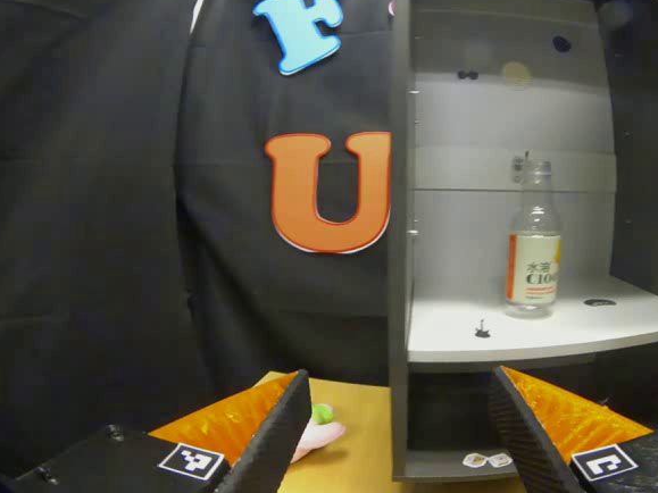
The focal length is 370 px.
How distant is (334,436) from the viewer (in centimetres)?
48.0

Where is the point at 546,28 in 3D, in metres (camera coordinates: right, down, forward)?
(0.351, -0.428, 0.434)

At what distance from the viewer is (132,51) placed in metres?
0.630

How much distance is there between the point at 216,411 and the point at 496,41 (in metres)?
0.647

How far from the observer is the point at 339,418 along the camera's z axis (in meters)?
0.640

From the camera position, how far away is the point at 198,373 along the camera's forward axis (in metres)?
0.857

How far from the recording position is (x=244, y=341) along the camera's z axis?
87.9 centimetres

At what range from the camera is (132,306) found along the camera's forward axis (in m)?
0.735

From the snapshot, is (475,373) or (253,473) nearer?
(253,473)

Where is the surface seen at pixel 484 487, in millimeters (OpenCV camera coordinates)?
(200, 426, 399)

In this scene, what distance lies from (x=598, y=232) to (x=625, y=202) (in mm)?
74

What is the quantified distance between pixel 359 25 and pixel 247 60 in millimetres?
292

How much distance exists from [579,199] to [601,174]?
0.063 m

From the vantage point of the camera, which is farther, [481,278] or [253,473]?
[481,278]

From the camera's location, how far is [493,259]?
51.5 centimetres

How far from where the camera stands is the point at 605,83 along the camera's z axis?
417mm

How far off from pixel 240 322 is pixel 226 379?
21.1 centimetres

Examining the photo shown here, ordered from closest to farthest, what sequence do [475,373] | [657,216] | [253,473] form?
[253,473], [657,216], [475,373]

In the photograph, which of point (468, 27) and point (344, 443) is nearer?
point (468, 27)

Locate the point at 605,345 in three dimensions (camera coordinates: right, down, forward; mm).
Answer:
(248, 115, 256)

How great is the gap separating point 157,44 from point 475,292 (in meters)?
0.895

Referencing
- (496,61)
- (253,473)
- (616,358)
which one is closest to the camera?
(253,473)

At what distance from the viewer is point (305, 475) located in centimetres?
47.8
